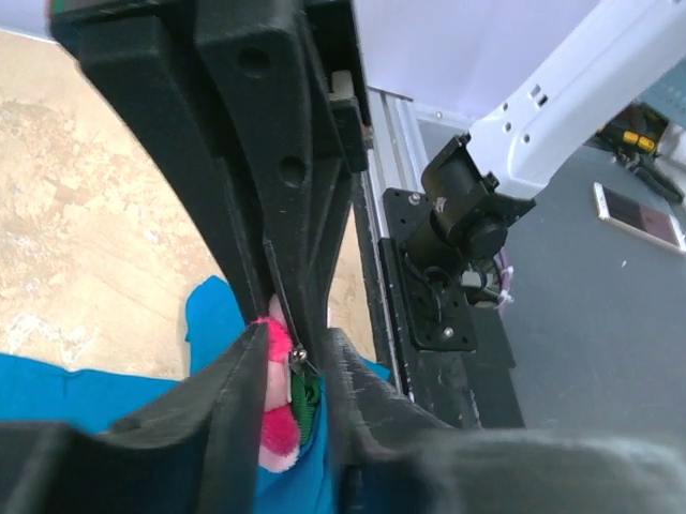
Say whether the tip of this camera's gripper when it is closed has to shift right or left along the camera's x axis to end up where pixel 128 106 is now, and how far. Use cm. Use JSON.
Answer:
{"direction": "left", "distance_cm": 3.8}

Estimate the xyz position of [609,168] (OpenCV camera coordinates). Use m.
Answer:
(0.436, -0.145, 0.778)

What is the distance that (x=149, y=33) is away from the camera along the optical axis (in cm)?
10.0

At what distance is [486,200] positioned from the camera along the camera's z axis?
37.3 cm

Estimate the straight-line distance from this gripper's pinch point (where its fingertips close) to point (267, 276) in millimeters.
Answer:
22

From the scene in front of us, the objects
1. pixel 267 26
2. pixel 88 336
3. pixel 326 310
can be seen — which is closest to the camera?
pixel 267 26

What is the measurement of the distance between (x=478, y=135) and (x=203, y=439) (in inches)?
14.53

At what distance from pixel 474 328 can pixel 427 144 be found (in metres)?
0.28

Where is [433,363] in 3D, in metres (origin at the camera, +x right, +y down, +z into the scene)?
(0.084, 0.099, 0.435)

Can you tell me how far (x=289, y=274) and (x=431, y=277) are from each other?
0.34 metres

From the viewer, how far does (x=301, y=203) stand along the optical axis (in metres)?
0.13

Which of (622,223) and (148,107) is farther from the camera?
(622,223)

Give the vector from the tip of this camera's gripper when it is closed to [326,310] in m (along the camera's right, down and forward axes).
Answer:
(0.009, -0.005, 0.027)

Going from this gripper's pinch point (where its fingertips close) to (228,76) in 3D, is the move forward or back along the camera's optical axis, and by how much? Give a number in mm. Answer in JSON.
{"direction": "back", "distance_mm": 42}

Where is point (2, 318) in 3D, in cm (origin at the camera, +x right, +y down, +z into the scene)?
(-24.8, 4.5, 32.1)

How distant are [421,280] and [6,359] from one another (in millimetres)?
353

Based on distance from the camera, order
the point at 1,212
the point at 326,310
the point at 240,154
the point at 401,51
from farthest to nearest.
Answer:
1. the point at 401,51
2. the point at 1,212
3. the point at 326,310
4. the point at 240,154

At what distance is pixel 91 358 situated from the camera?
1.082ft

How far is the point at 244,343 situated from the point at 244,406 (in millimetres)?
20

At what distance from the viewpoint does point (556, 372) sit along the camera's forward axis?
48.5 cm

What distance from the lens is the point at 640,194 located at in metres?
0.77

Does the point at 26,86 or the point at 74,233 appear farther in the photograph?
the point at 26,86

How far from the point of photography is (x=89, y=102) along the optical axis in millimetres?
466

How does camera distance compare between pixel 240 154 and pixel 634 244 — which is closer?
pixel 240 154

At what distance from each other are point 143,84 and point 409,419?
0.09 m

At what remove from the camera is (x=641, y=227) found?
70.0 cm

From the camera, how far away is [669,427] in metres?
0.50
